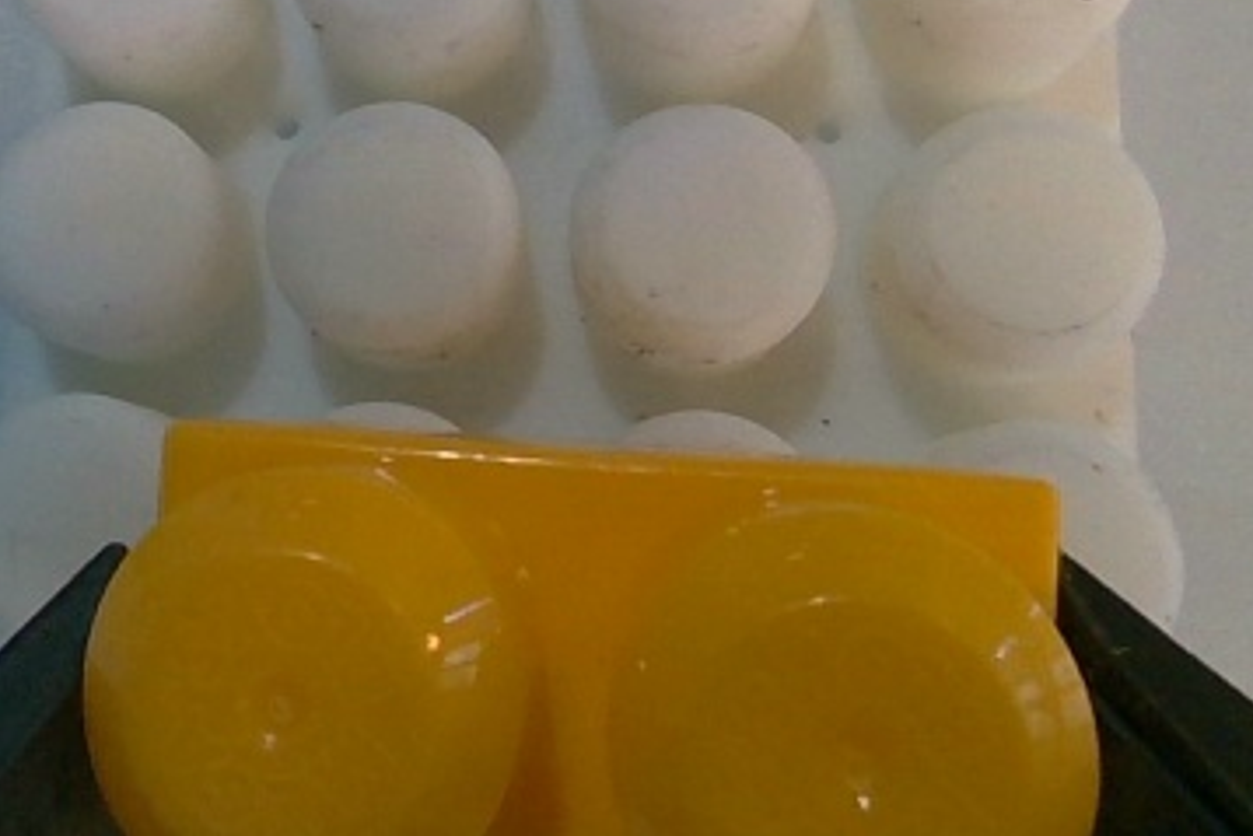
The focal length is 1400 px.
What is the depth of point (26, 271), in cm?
14.6
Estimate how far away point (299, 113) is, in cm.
16.0
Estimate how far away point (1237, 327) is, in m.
0.160
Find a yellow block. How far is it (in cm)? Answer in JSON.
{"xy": [768, 701], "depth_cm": 7.5}
